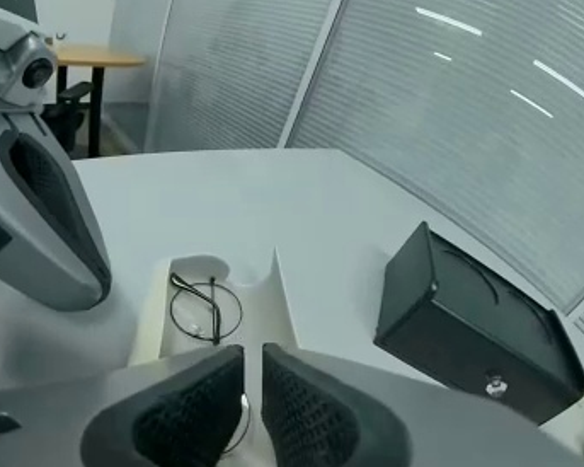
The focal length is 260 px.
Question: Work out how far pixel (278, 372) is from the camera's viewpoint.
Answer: approximately 9.6cm

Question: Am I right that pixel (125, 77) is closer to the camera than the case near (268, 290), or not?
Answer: no

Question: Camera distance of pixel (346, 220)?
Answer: approximately 41.9cm

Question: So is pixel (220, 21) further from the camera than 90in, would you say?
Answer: no

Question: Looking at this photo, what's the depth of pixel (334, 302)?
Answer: approximately 26.2cm

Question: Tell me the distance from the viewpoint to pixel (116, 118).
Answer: approximately 183.0cm

